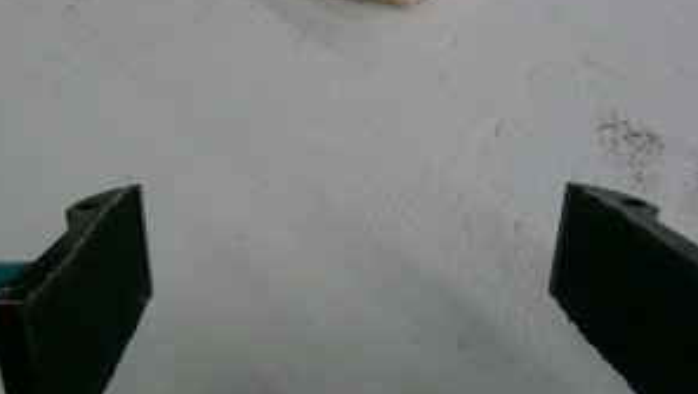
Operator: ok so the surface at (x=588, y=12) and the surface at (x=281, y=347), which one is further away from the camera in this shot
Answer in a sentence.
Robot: The surface at (x=588, y=12) is more distant.
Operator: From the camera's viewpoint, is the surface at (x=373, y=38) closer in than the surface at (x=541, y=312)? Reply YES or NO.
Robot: NO.
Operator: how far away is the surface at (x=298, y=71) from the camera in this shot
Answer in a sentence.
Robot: I'd say 18.0 cm.
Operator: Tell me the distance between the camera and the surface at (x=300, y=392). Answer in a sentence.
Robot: It's about 11.8 cm away.
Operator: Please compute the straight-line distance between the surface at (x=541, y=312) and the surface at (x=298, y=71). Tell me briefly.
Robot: Approximately 10.9 cm.
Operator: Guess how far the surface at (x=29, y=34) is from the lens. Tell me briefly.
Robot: 20.4 cm from the camera.
